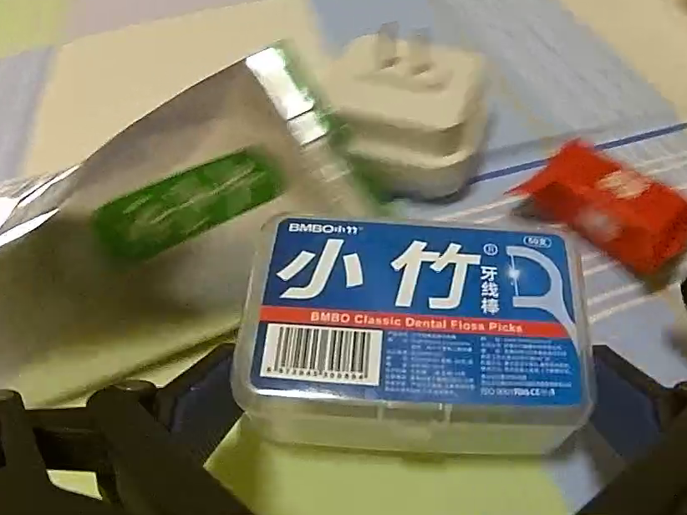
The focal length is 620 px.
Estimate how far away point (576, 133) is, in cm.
25.8
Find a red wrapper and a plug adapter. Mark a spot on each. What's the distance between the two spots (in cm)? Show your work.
Red wrapper: pixel (627, 213), depth: about 19.4 cm
Plug adapter: pixel (409, 99), depth: about 22.0 cm
Offset across the image: about 8.2 cm
Depth offset = 22.0 - 19.4 = 2.6 cm
Total distance = sqrt(offset across the image^2 + depth offset^2) = sqrt(8.2^2 + 2.6^2) = 8.6 cm
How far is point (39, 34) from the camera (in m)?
0.307
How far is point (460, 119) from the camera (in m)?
0.215
